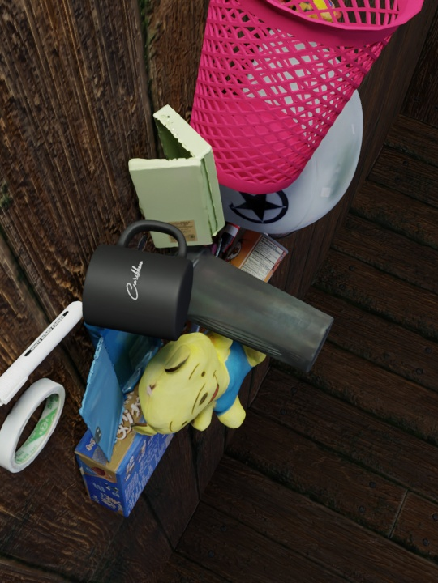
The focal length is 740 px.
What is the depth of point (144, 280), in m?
0.667
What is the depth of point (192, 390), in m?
0.896
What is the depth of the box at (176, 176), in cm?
75.3
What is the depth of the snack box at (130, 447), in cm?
103.6
